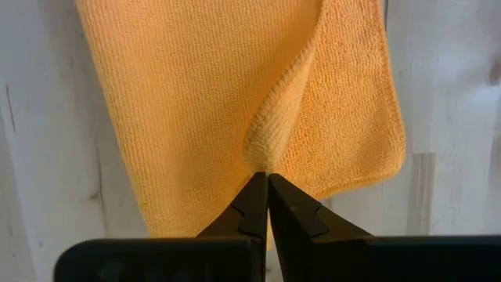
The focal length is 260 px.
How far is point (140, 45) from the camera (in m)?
0.128
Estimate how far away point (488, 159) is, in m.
0.182
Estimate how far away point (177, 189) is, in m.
0.141
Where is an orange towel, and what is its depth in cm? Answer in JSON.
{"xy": [247, 84], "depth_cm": 14.2}
